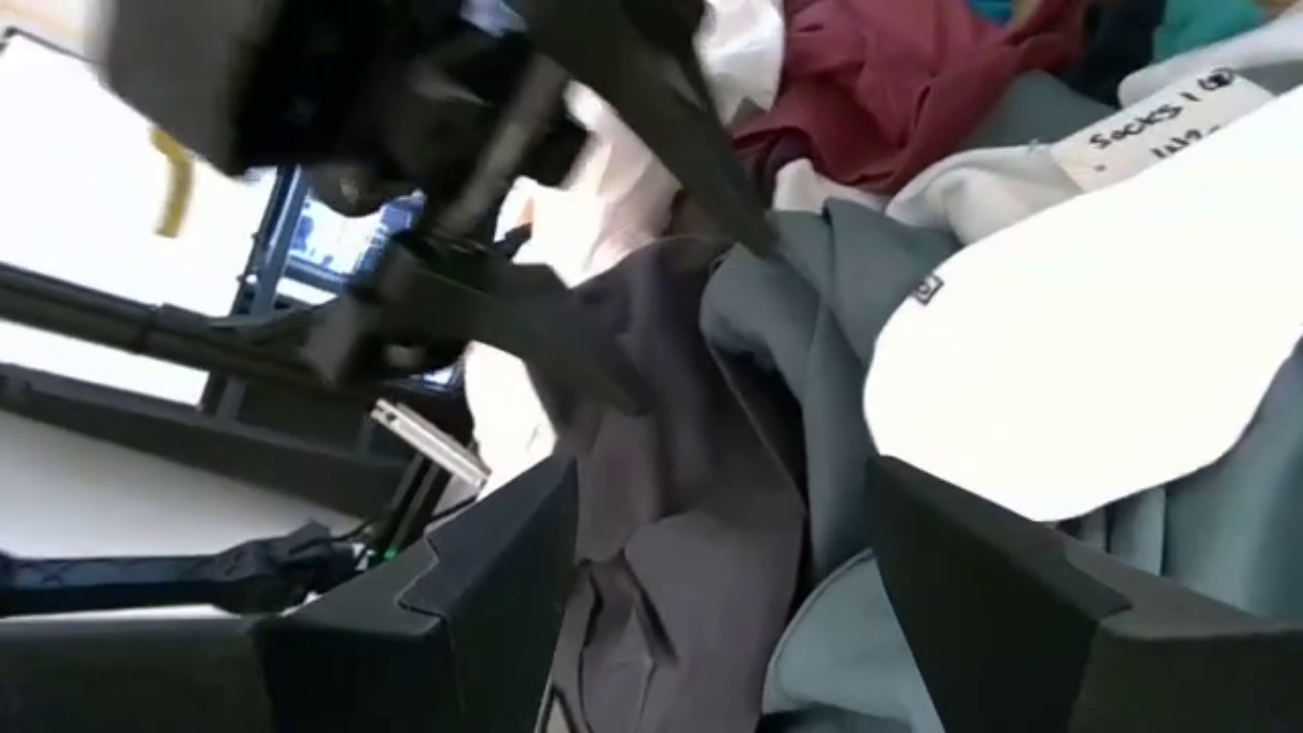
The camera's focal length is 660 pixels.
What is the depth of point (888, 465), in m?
0.10
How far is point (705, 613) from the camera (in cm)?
22.4
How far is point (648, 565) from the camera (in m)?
0.24
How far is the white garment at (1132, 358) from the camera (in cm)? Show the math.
Physical size ≈ 7.7 cm
Edges: (1059, 206), (1188, 474)
Size in pixels = sqrt((1188 - 1059)^2 + (474 - 206)^2) = 297 px
Depth = focal length * physical size / size in pixels = 660 * 7.7 / 297 = 17.1 cm
